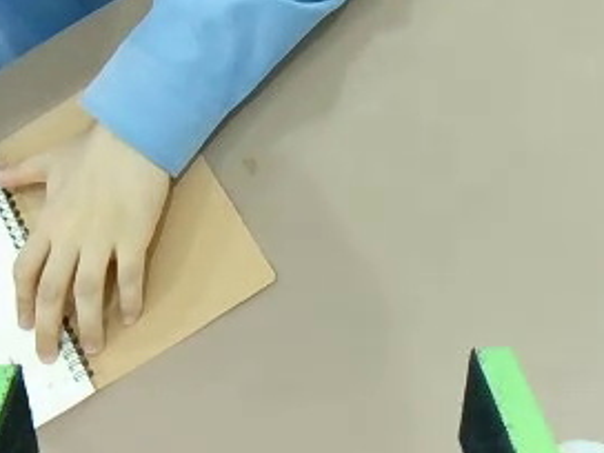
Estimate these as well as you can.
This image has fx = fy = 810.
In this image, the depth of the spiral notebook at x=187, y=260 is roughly 51.6 centimetres.
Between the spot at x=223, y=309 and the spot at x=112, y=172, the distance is 11.2 centimetres.
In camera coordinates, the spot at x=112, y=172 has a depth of 50.0 centimetres.
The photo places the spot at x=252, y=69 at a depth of 51.2 centimetres.
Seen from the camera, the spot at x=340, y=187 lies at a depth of 51.3 centimetres.
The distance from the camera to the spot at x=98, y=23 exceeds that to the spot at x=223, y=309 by 9.2 centimetres.
